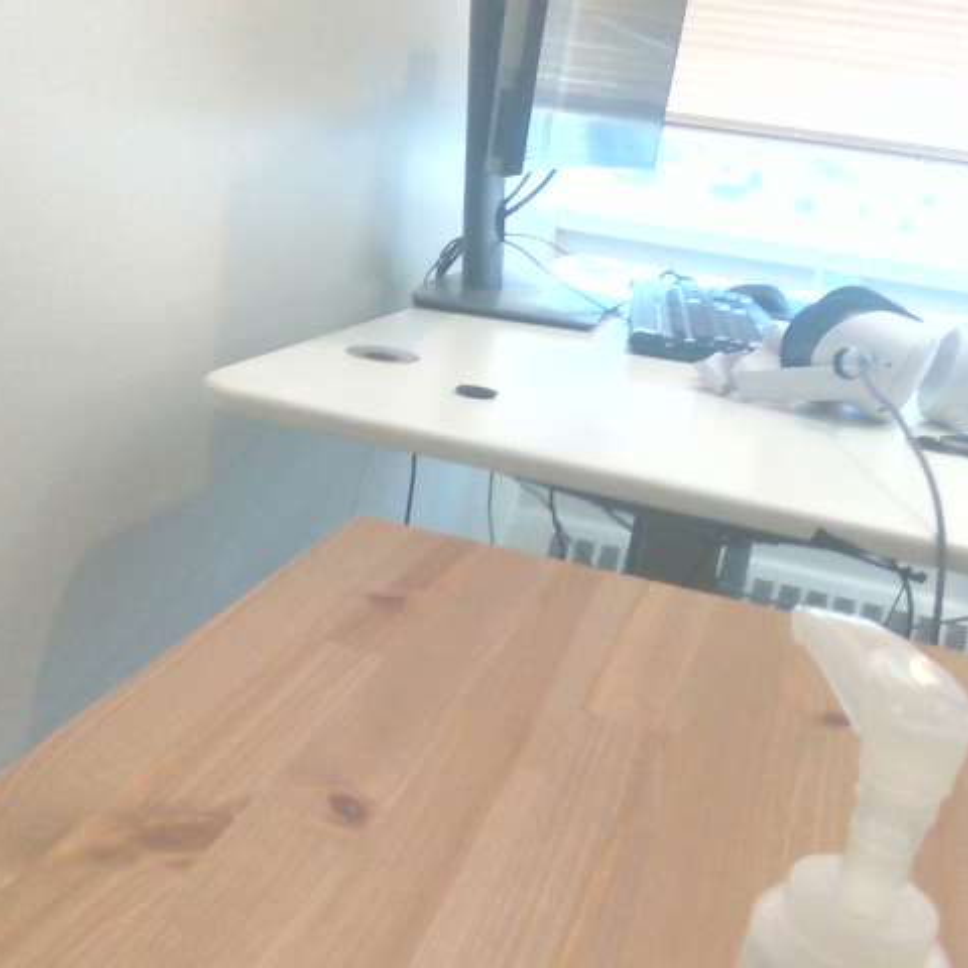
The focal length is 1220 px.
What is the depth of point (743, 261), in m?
2.278
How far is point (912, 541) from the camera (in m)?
0.810
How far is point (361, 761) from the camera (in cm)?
48.3
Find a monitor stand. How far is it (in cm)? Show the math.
Pixel: (549, 303)
Edge pixels: (423, 284), (605, 310)
Apparent size = √((605 - 423)² + (310 - 284)²) = 184 px
Physical size ≈ 23.1 cm
Depth = focal length · physical size / apparent size = 1220 · 23.1 / 184 = 153.2 cm
